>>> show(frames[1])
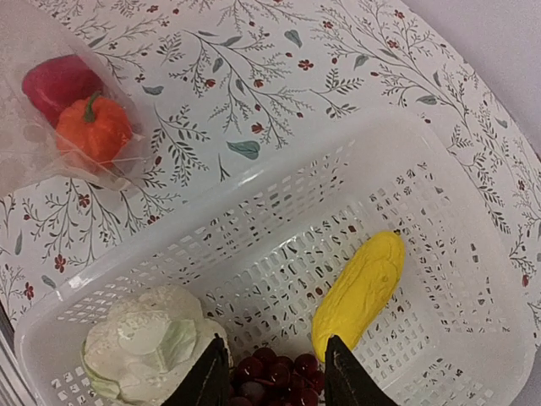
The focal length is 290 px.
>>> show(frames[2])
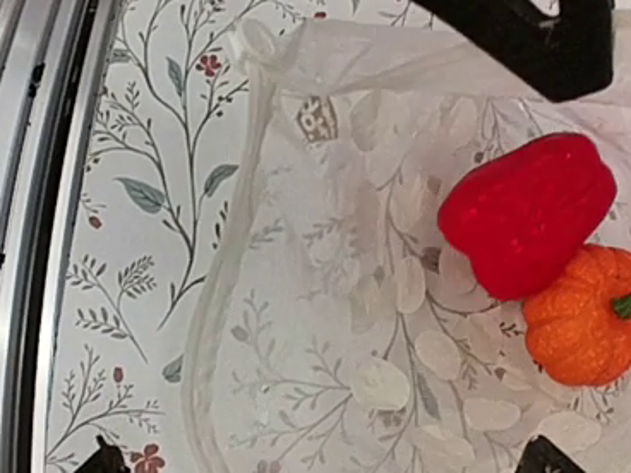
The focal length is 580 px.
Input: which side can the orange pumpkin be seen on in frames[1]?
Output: left
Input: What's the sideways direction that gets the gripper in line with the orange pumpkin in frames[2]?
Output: right
